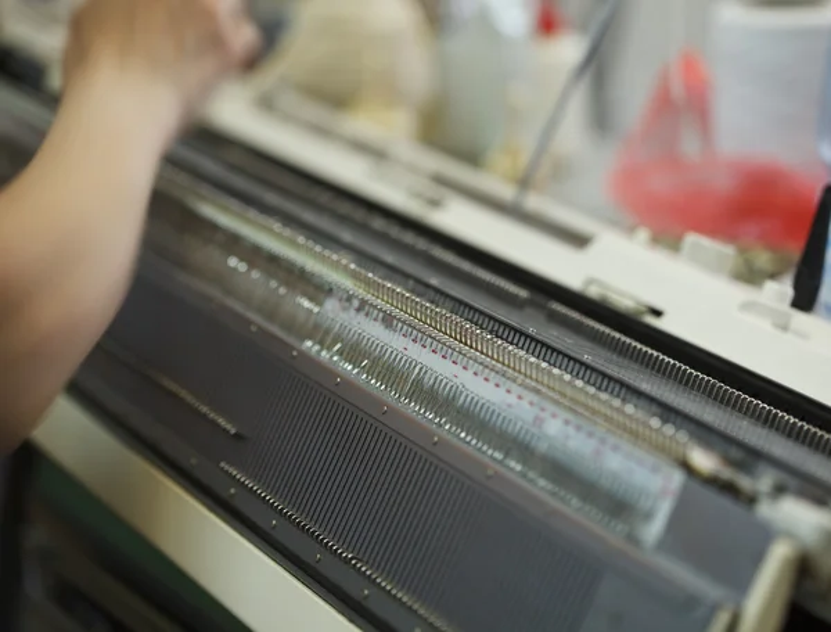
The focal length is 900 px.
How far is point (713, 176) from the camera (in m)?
1.010
